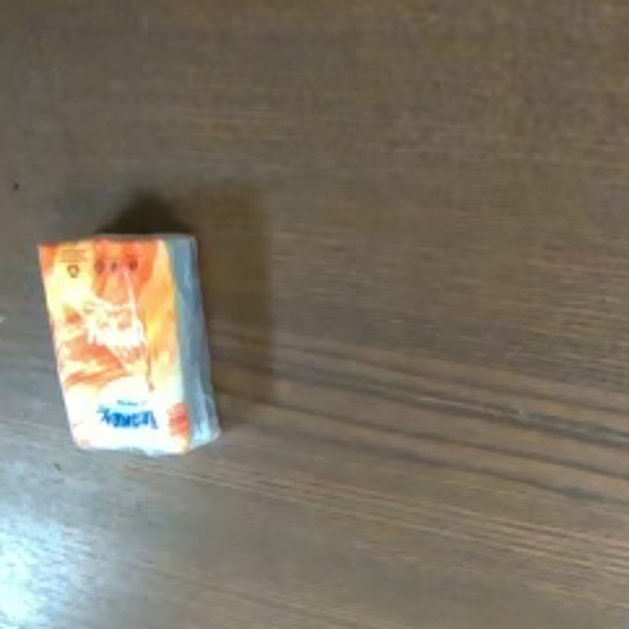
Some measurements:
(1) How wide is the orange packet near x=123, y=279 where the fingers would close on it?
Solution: Approximately 0.055 m.
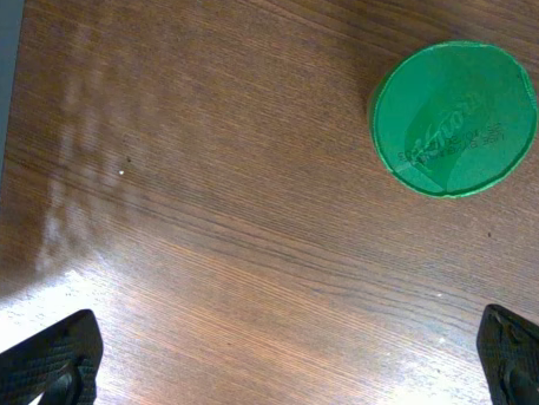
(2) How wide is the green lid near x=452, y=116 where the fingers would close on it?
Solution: Approximately 0.065 m.
